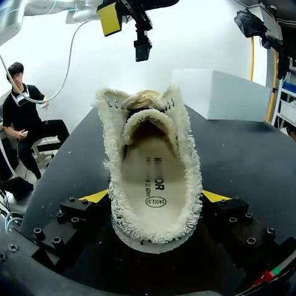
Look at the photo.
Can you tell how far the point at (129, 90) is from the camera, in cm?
141.9 cm
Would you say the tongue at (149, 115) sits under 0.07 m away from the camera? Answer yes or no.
no
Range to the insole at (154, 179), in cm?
12.1 cm
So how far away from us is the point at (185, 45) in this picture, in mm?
1129 mm
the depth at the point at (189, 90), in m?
0.418 m
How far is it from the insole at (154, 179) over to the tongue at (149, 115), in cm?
6.1 cm
